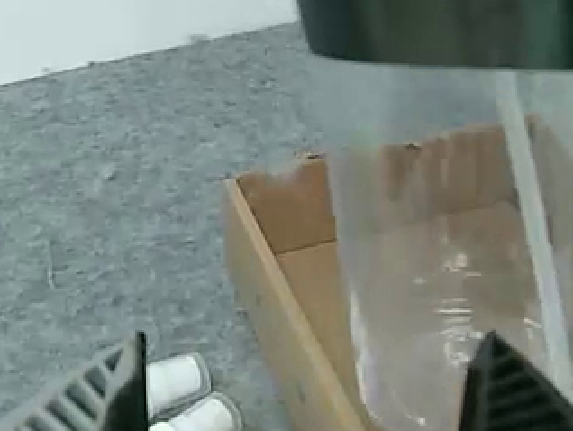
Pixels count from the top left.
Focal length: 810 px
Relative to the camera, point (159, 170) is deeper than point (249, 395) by 112mm.
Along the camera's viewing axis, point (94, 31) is 497mm out.
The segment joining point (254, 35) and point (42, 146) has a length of 158mm.
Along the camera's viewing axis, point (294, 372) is 278mm out.
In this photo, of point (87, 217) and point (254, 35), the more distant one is point (254, 35).
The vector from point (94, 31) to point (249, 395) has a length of 291mm.
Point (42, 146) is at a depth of 414mm.
